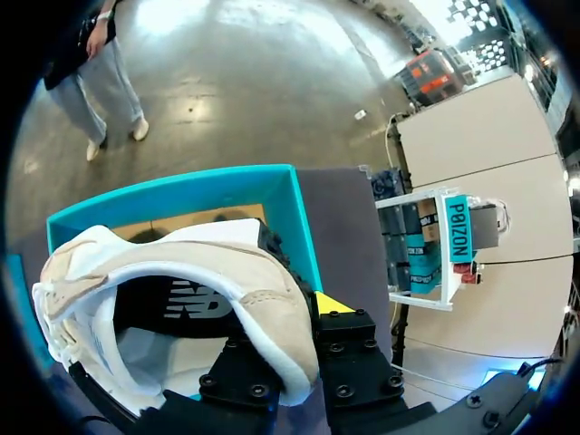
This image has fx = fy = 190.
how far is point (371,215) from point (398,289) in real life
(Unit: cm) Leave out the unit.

116.7

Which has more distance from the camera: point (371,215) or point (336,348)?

point (371,215)

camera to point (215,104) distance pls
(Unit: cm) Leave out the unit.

105.1

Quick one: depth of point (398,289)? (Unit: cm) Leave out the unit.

133.9

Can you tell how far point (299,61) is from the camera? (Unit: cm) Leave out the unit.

149.0

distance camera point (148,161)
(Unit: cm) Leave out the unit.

80.9

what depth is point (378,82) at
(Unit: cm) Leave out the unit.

215.7

